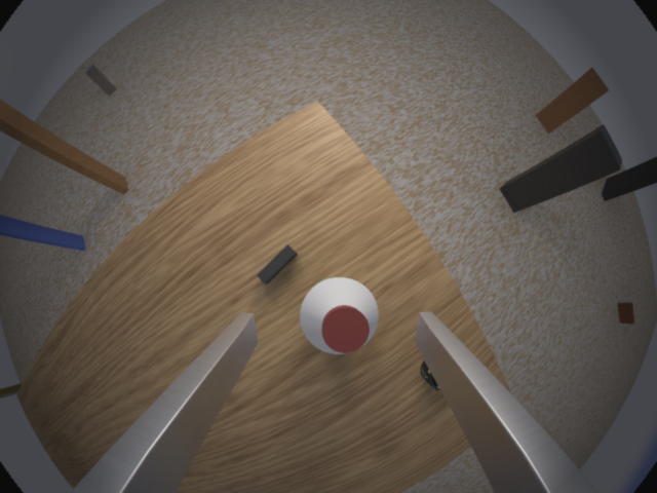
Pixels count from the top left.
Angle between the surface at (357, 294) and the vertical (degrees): 30°
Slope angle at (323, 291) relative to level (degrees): 60°
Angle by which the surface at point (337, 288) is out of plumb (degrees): 30°
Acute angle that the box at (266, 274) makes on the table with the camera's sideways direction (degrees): 45°
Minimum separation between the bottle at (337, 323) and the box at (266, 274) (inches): 1.8 inches
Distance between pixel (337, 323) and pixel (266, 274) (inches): 7.1 inches
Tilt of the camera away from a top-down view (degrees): 7°
